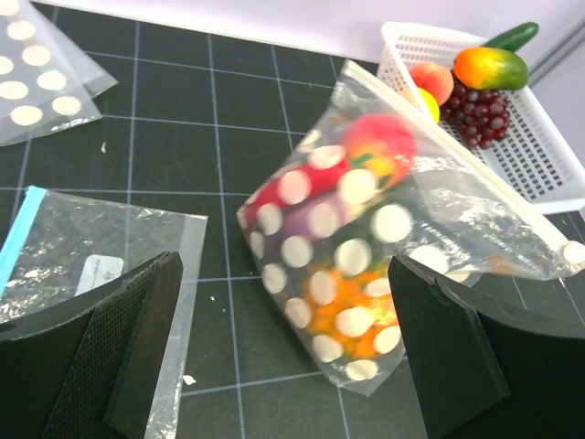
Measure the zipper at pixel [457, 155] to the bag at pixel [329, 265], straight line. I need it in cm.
13.1
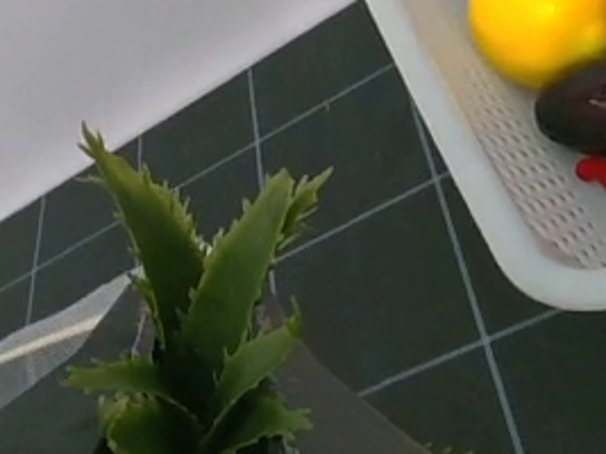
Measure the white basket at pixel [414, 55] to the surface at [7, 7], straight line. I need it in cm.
35.8
